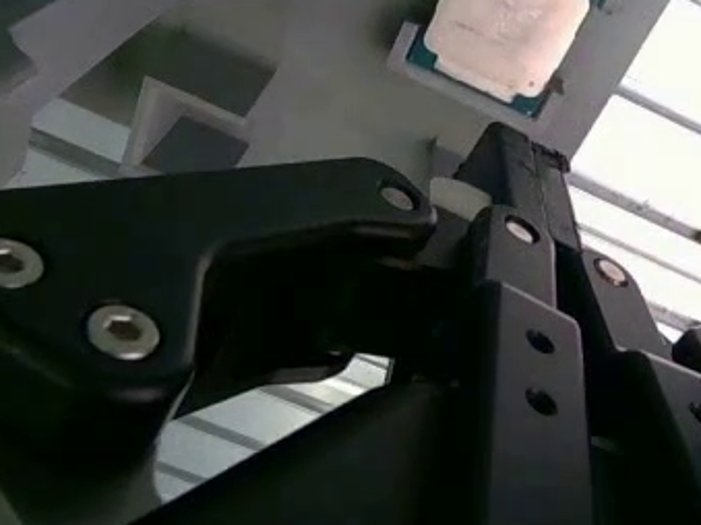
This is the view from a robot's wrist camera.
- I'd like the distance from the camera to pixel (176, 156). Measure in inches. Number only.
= 11.3
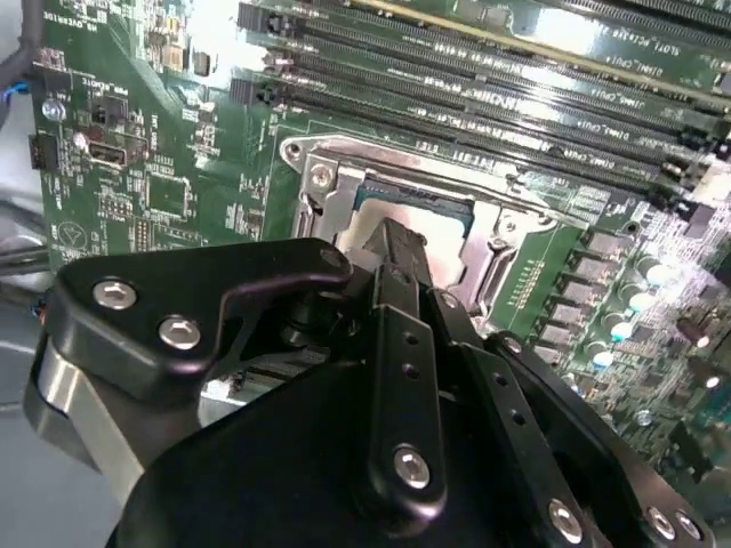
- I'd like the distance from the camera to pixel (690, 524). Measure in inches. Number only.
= 3.1
